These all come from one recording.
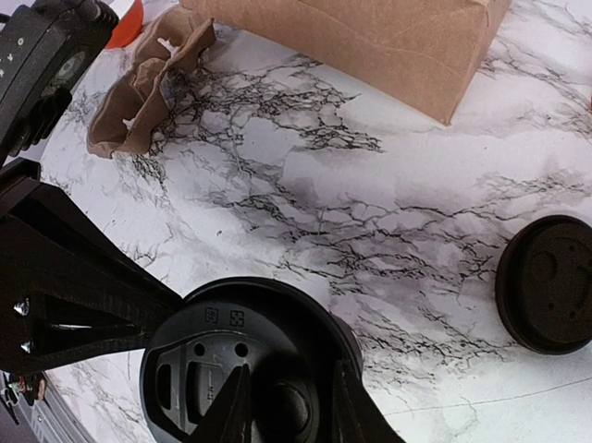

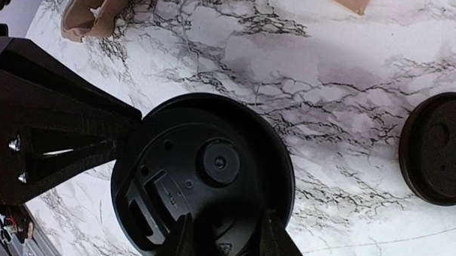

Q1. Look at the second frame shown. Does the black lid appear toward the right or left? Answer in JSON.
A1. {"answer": "right"}

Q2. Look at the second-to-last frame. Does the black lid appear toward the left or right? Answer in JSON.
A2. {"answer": "right"}

